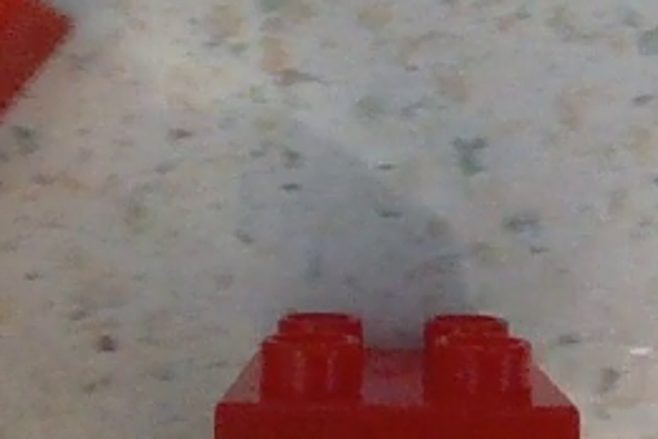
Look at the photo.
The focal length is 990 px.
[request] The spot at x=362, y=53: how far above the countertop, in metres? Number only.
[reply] 0.000
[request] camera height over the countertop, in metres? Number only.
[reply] 0.116
